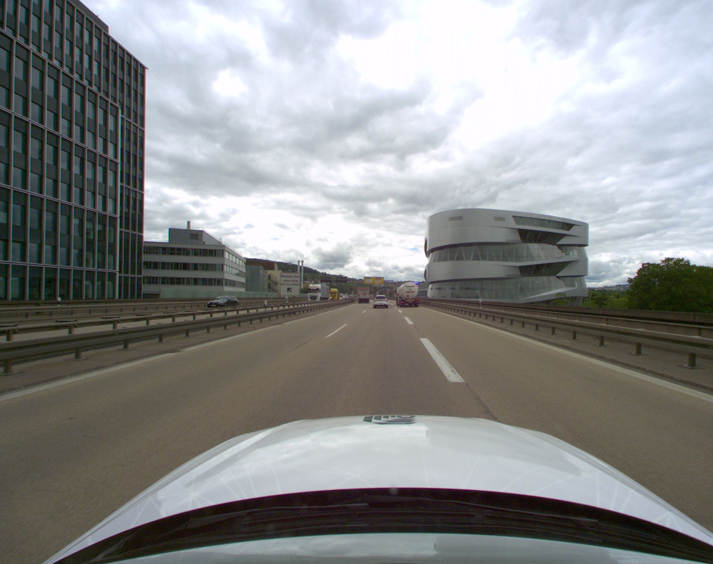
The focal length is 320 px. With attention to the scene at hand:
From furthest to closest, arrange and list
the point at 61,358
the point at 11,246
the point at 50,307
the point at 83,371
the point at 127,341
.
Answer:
the point at 11,246 > the point at 50,307 > the point at 127,341 > the point at 61,358 > the point at 83,371

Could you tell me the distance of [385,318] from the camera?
2111cm

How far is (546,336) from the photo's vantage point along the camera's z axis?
10400 millimetres

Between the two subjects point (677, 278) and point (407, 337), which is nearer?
point (407, 337)

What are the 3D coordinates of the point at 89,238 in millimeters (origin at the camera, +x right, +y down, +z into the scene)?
(-37714, -5952, 49498)

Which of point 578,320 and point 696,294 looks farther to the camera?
point 696,294

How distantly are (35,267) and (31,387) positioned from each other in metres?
49.5

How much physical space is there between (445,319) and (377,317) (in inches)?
210

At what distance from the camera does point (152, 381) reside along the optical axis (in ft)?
20.5

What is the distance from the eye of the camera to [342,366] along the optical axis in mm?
7009

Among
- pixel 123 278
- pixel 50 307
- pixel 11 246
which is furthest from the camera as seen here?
pixel 123 278

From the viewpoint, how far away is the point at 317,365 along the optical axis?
708 cm

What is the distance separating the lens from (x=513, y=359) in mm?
7238

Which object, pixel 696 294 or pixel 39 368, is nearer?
pixel 39 368

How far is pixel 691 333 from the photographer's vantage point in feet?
21.6

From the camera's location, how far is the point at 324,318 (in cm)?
2268

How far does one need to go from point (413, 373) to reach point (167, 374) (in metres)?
4.97

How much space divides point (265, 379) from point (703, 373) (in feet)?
26.2

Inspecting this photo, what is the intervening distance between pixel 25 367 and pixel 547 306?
16.2m

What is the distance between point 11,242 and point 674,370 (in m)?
57.3

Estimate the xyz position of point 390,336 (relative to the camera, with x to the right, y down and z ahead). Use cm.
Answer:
(135, 205, 1189)

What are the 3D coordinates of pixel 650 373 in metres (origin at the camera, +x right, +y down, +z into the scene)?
(5.61, 1.71, 5.50)

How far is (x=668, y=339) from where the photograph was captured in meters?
5.88
